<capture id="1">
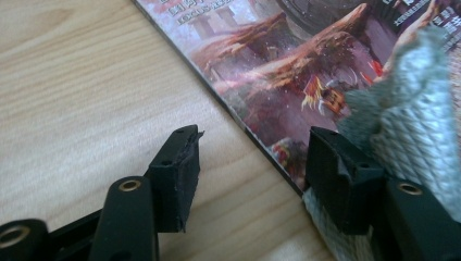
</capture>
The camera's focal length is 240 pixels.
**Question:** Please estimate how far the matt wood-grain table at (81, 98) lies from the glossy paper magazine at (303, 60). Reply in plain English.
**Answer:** Best guess: 116 mm.

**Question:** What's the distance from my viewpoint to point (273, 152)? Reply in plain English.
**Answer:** Around 114 mm.

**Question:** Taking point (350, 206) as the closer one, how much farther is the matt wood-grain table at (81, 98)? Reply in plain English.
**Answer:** Depth difference is 41 mm.

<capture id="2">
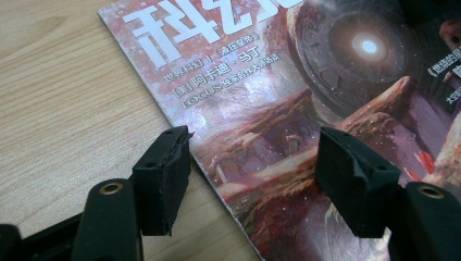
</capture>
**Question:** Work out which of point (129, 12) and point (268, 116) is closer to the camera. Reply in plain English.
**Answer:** I'd say point (268, 116).

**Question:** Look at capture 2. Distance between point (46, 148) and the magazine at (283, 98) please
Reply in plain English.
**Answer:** The distance is about 109 mm.

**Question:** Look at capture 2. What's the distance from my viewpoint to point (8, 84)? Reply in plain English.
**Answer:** Its depth is about 114 mm.

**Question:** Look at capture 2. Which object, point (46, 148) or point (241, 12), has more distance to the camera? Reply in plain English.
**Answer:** Point (241, 12), it's more distant.

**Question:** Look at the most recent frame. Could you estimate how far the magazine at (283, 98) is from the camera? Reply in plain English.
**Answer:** 108 mm.

